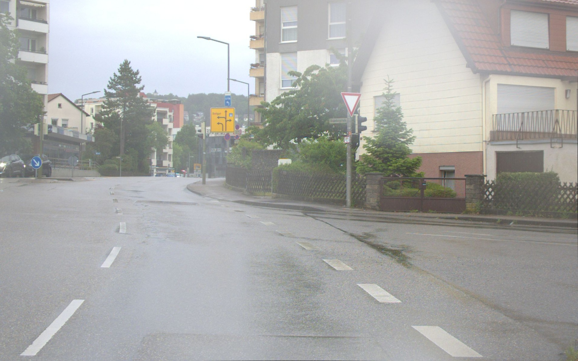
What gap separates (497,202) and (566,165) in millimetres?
2807

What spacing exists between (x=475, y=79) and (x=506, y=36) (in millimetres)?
1897

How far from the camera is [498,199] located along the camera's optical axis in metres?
32.6

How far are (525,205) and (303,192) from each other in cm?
855

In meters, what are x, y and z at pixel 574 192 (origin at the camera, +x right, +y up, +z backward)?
(7.52, -0.40, -26.94)

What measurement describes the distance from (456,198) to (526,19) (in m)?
7.87

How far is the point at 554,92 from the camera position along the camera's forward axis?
110ft

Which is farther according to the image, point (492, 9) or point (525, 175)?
point (492, 9)

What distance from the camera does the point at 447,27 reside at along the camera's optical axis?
114 feet

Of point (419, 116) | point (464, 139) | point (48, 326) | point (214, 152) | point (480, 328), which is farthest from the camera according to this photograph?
point (214, 152)

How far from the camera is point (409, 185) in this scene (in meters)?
31.8

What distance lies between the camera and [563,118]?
111 feet

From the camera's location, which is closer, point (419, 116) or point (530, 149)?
point (530, 149)

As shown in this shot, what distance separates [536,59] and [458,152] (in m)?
3.95

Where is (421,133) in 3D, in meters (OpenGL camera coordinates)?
(4.67, 1.51, -35.95)

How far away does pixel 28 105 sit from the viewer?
244 feet

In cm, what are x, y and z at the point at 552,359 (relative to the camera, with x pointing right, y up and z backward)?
(209, -143, -811)

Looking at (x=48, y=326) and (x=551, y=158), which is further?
(x=551, y=158)

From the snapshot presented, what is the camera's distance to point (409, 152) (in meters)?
32.0

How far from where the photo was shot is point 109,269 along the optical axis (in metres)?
13.5

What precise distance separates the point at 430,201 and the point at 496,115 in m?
4.35

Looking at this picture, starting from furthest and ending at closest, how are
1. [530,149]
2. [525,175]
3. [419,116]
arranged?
[419,116], [530,149], [525,175]

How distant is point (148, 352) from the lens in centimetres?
817
